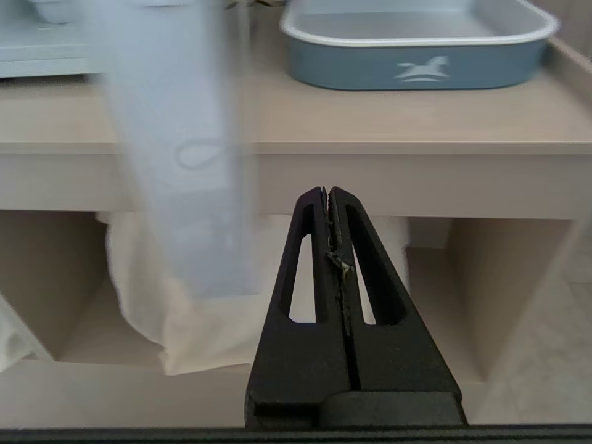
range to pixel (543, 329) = 123.0 cm
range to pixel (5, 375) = 81.8 cm
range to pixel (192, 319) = 74.7 cm
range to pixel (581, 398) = 109.4 cm
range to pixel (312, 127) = 42.2 cm
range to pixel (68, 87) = 52.0 cm
